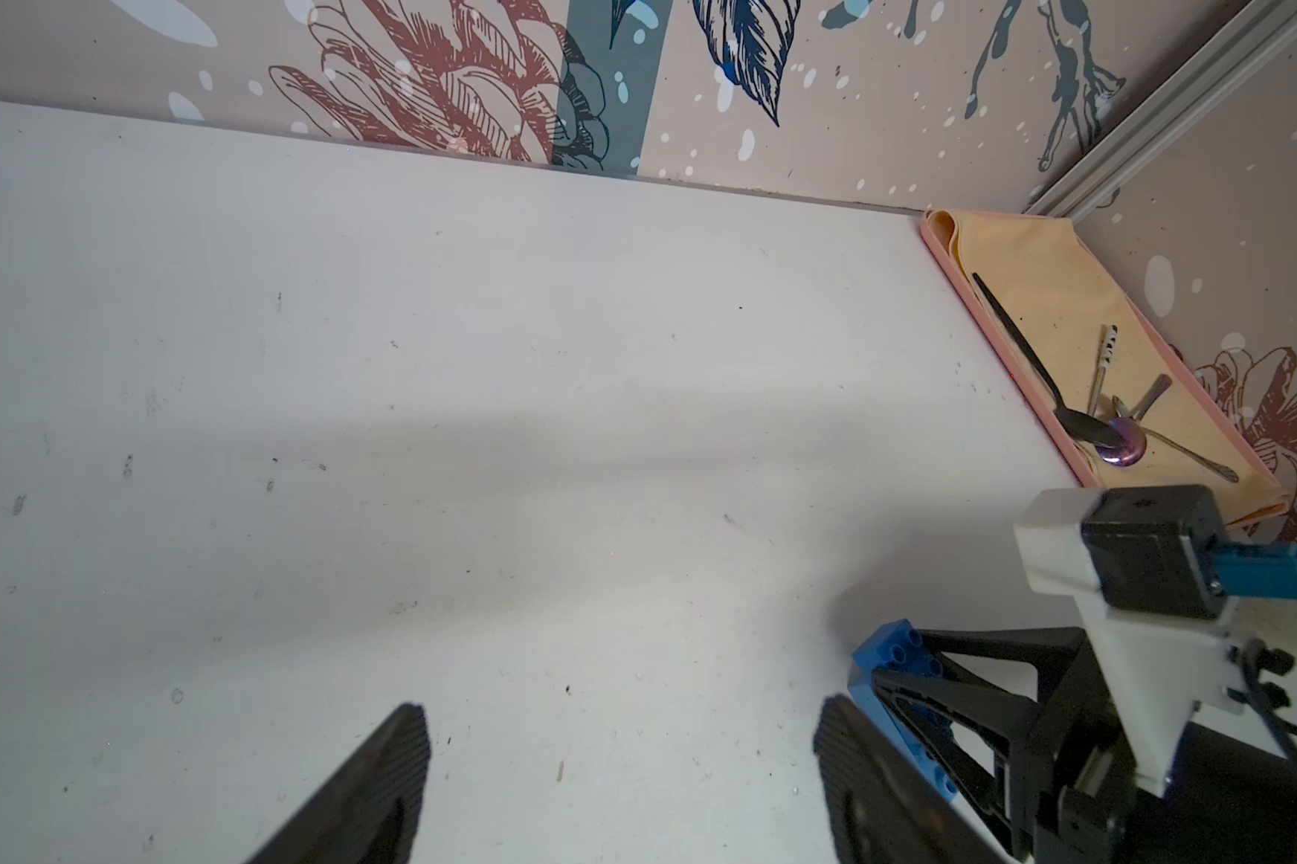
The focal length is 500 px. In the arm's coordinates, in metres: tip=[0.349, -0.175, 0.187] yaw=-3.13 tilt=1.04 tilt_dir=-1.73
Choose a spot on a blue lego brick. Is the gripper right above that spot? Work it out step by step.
Blue lego brick: at (896, 648)
Where the gripper would land: (515, 745)
Offset right in the image ≈ 0.182 m
Offset up in the image ≈ 0.041 m
Image right, in the arm's axes = (cos(yaw), sin(yaw)) = (cos(-3.13), sin(-3.13)) = (-1.000, -0.012)
Image up, in the arm's axes = (-sin(yaw), cos(yaw)) = (0.012, -1.000)
Move = offset right · image right + offset up · image up = 0.182 · (-1.000, -0.012) + 0.041 · (0.012, -1.000) = (-0.182, -0.043) m
Goal = tip + move = (0.349, -0.175) + (-0.182, -0.043) = (0.167, -0.218) m
Length of the move = √((-0.182)² + (-0.043)²) = 0.187 m
Lined up (within 0.02 m)? 0.187 ≥ 0.02, so no
